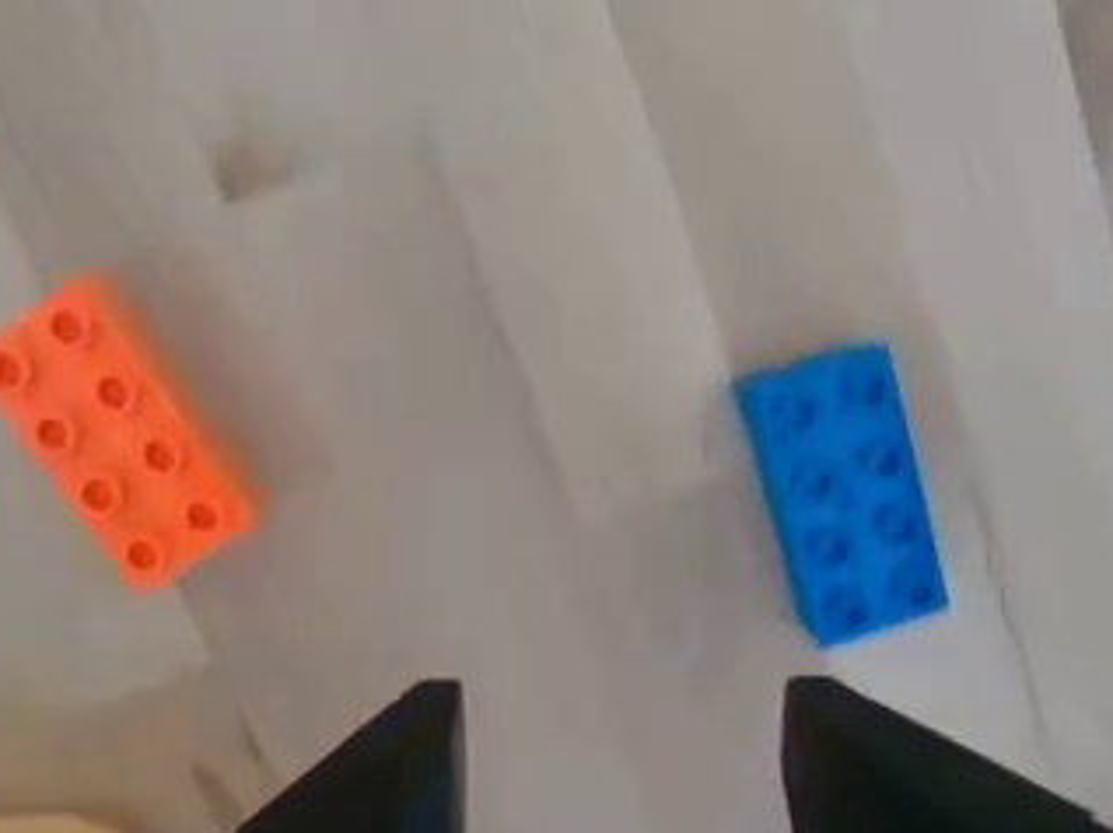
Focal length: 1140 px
length estimate for the small blue block at (827, 418): 2.5 inches
the small blue block at (827, 418)_width: 1.4 inches
camera depth of the small blue block at (827, 418): 9.9 inches
